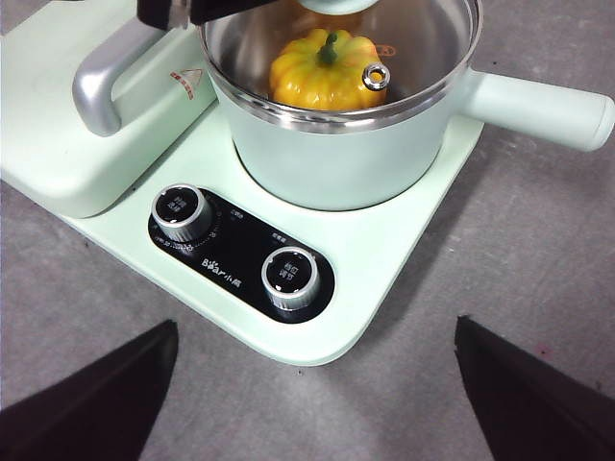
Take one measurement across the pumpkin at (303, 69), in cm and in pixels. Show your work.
Actual size ≈ 6.2 cm
Endpoints: (270, 69), (364, 69)
Size in pixels = 364 - 270 = 94 px
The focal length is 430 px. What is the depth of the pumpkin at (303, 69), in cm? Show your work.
Distance from the camera = focal length * actual size / size in pixels = 430 * 6.2 / 94 = 28.4 cm
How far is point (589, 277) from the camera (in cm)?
31.9
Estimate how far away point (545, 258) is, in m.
0.327
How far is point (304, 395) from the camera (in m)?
0.289
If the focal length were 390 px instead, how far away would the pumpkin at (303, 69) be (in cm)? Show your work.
Distance from the camera = focal length * actual size / size in pixels = 390 * 6.2 / 94 = 25.7 cm
